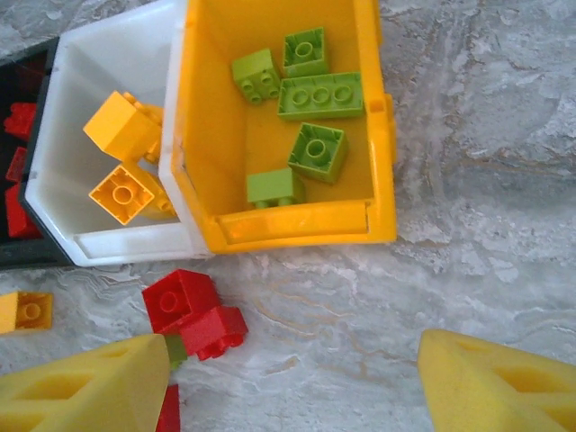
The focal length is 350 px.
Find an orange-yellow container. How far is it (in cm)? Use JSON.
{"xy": [229, 139], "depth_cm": 25.5}
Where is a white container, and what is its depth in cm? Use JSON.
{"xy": [122, 53], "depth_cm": 28.7}
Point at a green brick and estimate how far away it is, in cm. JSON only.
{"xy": [322, 96], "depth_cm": 25.8}
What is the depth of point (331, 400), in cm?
21.6
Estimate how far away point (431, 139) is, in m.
0.238
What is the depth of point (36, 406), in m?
0.059
